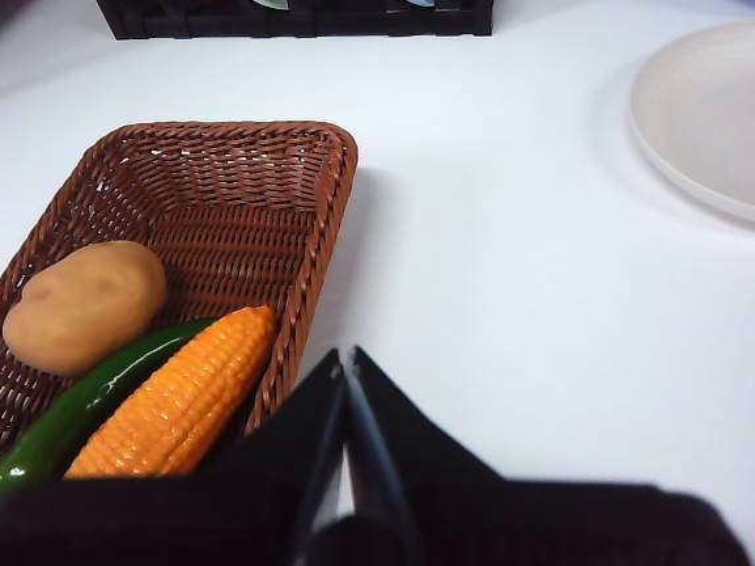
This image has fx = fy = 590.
<question>Suppose a robot drags the potato near column 96, row 298 a little to the left. Relative to the image, is that toward the centre or away from the centre?</question>
<answer>Away from the centre.</answer>
<question>If the gripper drifted off the corn near column 162, row 429 and ended up over the green cucumber near column 41, row 455, which way did it drift, right or left?</question>
<answer>Left.</answer>
<question>Does the left half of the photo contain less or more of the green cucumber near column 41, row 455 than the right half?</question>
<answer>More.</answer>
<question>Trimming the picture strip by strip from its bottom, does the green cucumber near column 41, row 455 survive longer than the potato near column 96, row 298?</question>
<answer>No.</answer>
<question>For a loop over y counting down from height-1 in top-left-origin pixel coordinates, which is reached first, the potato near column 96, row 298 or the green cucumber near column 41, row 455?</question>
<answer>The green cucumber.</answer>
